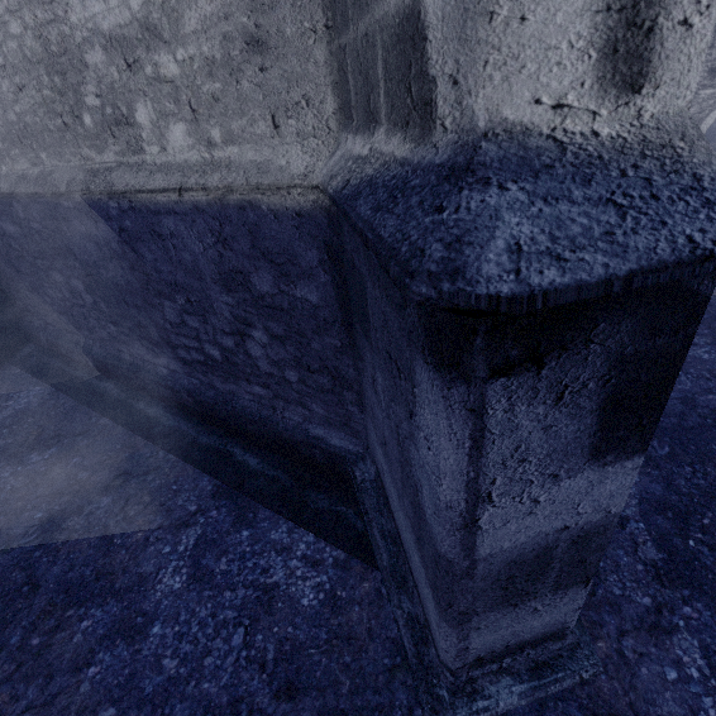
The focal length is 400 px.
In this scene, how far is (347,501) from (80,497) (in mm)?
2499

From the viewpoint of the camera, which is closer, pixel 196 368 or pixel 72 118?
pixel 72 118

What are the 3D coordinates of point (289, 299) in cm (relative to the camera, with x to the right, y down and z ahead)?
(-44, -38, 259)

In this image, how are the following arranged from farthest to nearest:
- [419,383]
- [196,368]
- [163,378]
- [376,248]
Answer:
[163,378] → [196,368] → [419,383] → [376,248]

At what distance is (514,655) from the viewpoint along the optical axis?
6.14 feet

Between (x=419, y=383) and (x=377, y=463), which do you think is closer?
(x=419, y=383)

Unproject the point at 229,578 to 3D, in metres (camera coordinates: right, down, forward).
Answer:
(-0.92, 1.58, 2.92)

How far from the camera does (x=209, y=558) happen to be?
3068 millimetres

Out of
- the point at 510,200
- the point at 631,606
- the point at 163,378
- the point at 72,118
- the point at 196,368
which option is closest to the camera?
the point at 510,200

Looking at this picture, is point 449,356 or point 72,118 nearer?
point 449,356

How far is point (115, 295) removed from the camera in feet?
13.1

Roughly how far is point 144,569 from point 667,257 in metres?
3.63

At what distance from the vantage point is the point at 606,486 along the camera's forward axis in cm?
132

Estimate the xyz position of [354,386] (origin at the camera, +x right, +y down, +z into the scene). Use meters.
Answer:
(-0.02, 0.19, 2.77)

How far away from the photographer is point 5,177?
417 cm

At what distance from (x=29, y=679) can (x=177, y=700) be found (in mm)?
1013

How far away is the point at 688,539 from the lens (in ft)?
9.18

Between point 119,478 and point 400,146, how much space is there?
4.01m

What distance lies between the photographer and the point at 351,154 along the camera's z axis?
167cm

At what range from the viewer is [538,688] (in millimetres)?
1848

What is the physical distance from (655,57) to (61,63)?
3.71 metres

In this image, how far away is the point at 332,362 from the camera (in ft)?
9.02

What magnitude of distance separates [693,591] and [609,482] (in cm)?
205
